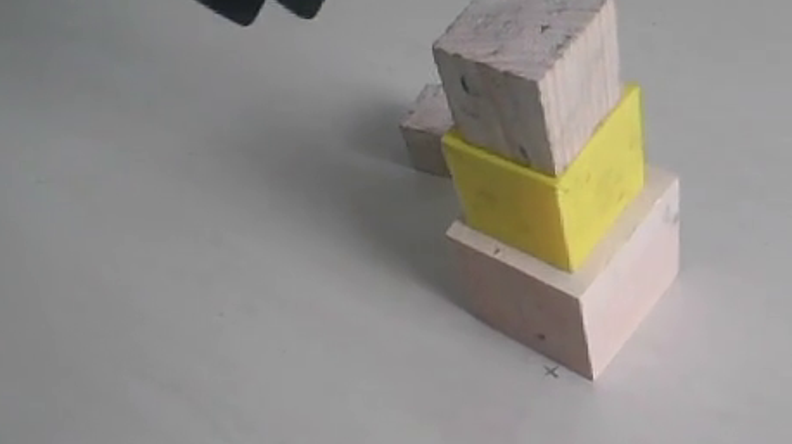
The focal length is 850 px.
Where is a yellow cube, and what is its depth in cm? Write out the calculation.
Location: (555, 220)
Opposite edges: (465, 212), (644, 167)
Apparent span = √((644 - 465)² + (212 - 167)²) = 185 px
True span ≈ 8.4 cm
Distance = focal length × true span / apparent span = 850 × 8.4 / 185 = 38.6 cm
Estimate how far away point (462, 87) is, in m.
0.328
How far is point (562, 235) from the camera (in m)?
0.364
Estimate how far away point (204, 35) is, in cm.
68.7
